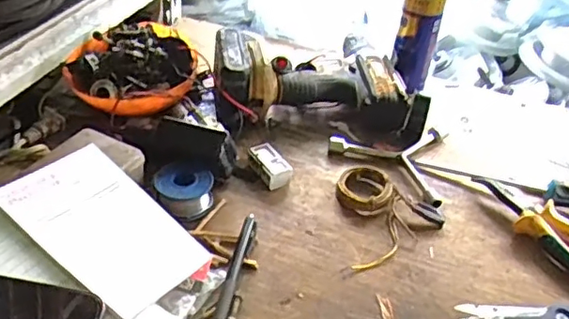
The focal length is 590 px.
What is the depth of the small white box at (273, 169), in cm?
60.7
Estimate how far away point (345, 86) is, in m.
0.65
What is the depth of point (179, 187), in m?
0.54
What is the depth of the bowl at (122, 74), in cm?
65.1
